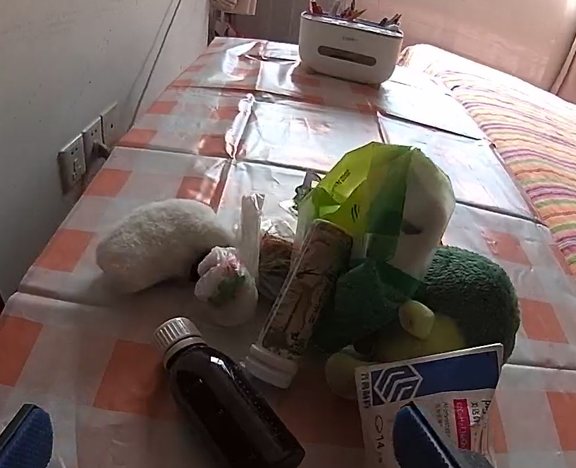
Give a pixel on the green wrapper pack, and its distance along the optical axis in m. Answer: x=388, y=201, 0.22 meters
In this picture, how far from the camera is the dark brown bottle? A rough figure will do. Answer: 0.21 meters
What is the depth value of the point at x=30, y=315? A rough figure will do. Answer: 0.27 meters
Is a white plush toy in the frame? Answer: Yes
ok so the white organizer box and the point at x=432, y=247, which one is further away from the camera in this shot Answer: The white organizer box
